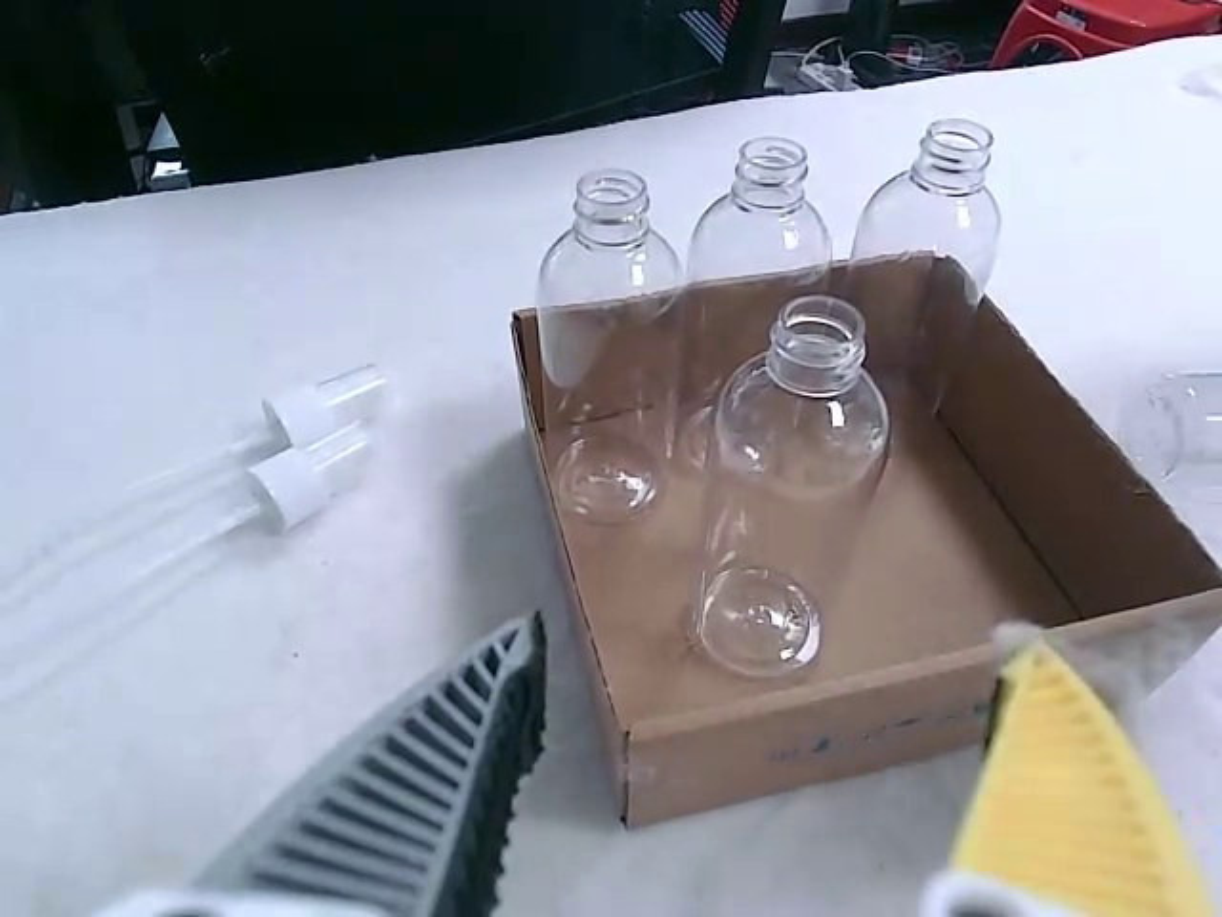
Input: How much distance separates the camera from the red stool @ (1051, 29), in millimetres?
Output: 1399 millimetres
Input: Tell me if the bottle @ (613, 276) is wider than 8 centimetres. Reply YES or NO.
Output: NO
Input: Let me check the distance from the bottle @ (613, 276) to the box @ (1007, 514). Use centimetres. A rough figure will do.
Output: 19 centimetres
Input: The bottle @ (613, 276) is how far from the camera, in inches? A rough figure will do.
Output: 11 inches
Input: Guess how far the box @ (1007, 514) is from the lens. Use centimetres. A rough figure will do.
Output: 35 centimetres
